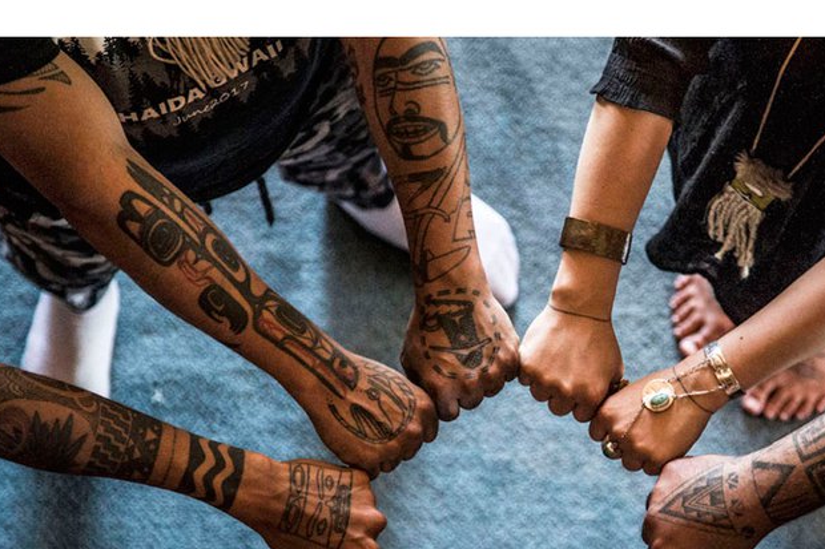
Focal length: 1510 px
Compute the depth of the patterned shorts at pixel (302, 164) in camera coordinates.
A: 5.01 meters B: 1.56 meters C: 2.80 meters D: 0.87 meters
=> B
